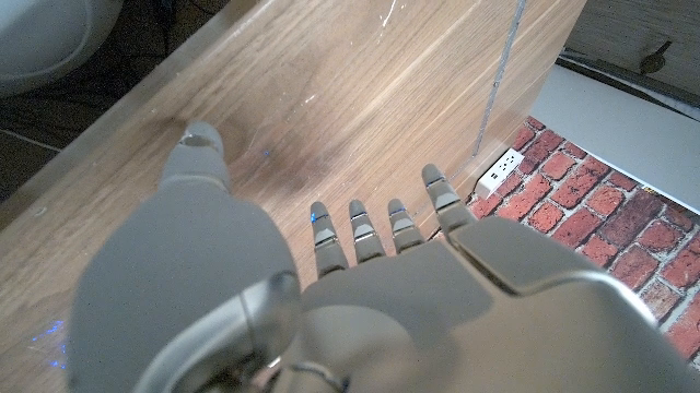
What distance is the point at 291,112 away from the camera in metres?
0.176

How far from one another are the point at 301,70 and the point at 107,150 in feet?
0.372

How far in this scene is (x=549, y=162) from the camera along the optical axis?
2.492 feet

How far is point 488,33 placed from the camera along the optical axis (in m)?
0.276

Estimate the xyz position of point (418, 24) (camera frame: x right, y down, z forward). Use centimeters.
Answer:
(6.1, -13.5, 20.1)

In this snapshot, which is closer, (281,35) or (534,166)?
(281,35)

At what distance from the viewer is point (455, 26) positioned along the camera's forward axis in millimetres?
232

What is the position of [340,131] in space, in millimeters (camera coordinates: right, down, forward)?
(-4, -59, 220)

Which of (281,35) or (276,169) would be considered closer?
(281,35)

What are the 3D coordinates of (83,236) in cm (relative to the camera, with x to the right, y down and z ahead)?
(-14.9, 1.8, 13.9)

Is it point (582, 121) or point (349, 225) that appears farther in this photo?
point (582, 121)

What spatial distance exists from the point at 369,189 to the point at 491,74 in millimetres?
235

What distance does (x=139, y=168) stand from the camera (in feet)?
0.445

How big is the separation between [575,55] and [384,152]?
1.958 metres

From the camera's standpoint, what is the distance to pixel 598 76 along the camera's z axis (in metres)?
1.443

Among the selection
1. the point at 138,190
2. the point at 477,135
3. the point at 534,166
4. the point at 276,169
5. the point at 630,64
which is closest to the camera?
the point at 138,190

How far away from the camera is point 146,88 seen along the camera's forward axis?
0.400 feet

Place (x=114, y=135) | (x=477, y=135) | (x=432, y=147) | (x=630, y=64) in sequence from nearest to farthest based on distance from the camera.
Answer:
1. (x=114, y=135)
2. (x=432, y=147)
3. (x=477, y=135)
4. (x=630, y=64)

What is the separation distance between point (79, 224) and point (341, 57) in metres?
0.183

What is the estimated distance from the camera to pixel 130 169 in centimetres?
13.3

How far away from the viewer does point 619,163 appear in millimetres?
1280

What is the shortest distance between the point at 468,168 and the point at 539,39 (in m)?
0.252

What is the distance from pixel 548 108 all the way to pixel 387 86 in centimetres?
178.6
